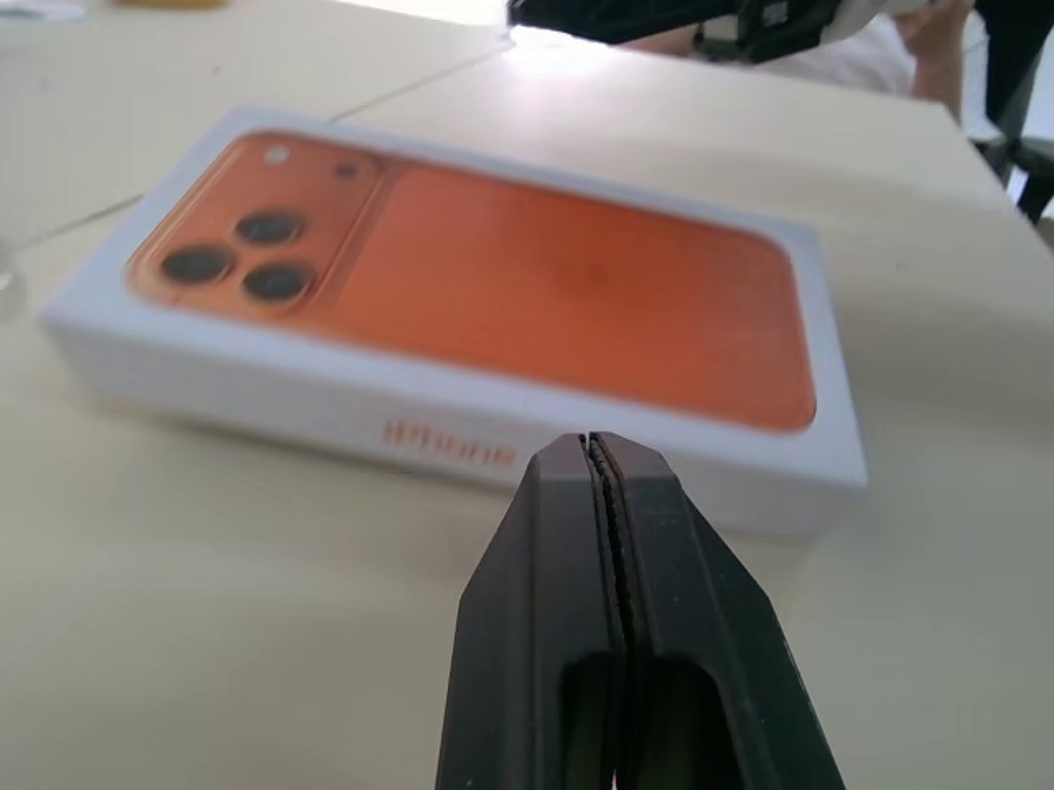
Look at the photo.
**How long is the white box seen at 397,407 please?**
Approx. 0.183 meters.

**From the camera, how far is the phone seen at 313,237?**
Approx. 0.165 meters.

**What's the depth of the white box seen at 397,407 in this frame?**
Approx. 0.138 meters.

